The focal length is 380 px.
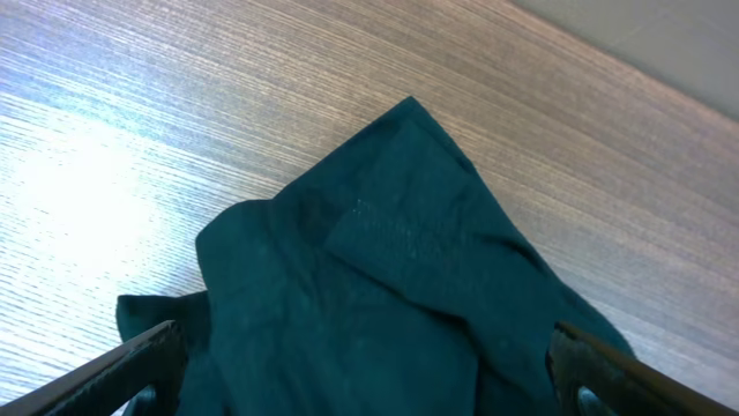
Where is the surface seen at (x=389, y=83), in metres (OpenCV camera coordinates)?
(0.015, -0.096, 0.288)

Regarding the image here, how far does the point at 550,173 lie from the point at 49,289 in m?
0.346

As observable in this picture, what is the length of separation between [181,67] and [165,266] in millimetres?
134

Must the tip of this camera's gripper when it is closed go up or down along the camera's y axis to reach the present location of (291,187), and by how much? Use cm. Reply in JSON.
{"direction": "up", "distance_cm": 4.7}

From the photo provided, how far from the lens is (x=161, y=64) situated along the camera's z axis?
25.0cm

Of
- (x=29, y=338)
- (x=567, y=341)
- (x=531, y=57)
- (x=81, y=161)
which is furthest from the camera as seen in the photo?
(x=531, y=57)

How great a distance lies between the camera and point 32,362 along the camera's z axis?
195 mm

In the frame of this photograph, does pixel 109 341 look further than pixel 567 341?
Yes

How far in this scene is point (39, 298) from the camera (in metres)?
0.202

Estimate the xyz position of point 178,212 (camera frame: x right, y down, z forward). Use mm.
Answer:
(-118, 2, 230)

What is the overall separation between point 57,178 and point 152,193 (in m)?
0.053

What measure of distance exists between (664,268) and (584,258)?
7.9cm

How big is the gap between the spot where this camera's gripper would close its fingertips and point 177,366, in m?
0.047

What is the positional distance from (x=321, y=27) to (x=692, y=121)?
359mm

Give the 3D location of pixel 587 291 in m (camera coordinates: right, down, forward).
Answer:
(0.166, 0.063, 0.284)

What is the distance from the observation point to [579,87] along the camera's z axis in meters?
0.333

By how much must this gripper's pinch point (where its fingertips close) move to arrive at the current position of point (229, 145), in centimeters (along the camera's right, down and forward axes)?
(-9.2, -7.6, 15.2)

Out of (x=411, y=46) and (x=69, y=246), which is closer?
(x=69, y=246)

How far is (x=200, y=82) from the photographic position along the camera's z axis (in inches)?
9.98

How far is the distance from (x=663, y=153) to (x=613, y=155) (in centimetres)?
5.8

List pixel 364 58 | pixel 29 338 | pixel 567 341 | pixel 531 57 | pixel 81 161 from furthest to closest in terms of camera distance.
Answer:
pixel 531 57 → pixel 364 58 → pixel 81 161 → pixel 29 338 → pixel 567 341

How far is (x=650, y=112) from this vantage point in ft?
1.138

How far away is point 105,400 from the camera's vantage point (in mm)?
67

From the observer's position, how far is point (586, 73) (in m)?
0.339

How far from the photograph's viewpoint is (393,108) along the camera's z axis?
0.268m

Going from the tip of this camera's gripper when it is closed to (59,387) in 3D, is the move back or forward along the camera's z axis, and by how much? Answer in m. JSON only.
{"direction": "back", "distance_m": 0.033}

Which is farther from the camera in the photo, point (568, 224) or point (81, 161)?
point (568, 224)
